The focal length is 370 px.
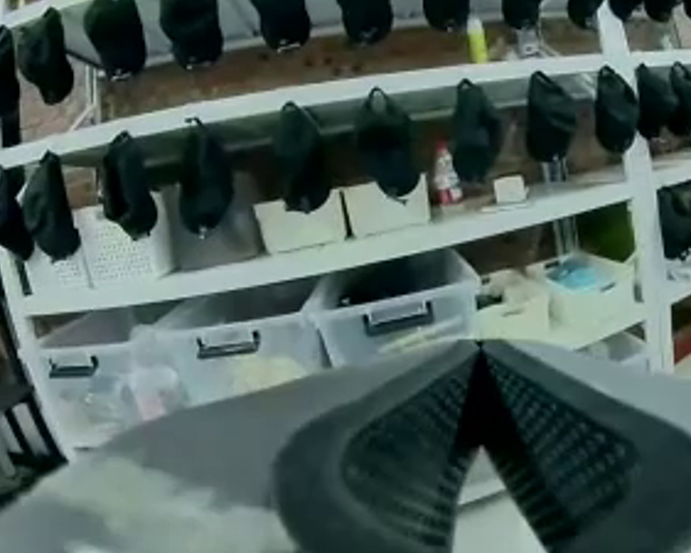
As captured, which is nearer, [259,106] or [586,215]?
[259,106]

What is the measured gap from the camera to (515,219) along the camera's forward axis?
929 mm

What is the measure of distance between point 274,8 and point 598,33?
0.957 m

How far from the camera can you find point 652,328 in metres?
0.999

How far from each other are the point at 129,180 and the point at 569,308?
1.246 m

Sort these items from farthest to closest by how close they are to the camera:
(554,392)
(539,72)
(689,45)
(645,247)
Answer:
1. (689,45)
2. (645,247)
3. (539,72)
4. (554,392)

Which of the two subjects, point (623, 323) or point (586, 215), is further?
point (586, 215)

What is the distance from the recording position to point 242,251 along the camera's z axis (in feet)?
3.498

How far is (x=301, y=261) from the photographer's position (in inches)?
38.68

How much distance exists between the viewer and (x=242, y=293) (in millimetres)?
1422

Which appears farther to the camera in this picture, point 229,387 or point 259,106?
point 229,387

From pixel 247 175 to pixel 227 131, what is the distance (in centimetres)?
17.4

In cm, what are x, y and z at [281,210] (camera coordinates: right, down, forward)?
(-17.9, -17.6, 104.8)

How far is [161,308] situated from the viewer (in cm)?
144.4

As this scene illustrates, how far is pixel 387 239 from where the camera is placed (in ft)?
3.162

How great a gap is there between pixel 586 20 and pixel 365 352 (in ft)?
3.723

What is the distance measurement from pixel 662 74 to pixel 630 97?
0.256 meters

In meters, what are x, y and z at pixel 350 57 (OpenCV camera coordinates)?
(-0.023, -0.888, 1.376)

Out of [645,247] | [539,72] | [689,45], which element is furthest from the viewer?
[689,45]

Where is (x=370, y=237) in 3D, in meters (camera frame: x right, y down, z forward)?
(0.065, -0.105, 1.034)

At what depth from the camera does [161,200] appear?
101.8cm

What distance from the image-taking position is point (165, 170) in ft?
4.697

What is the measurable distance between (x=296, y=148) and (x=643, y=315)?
1164mm
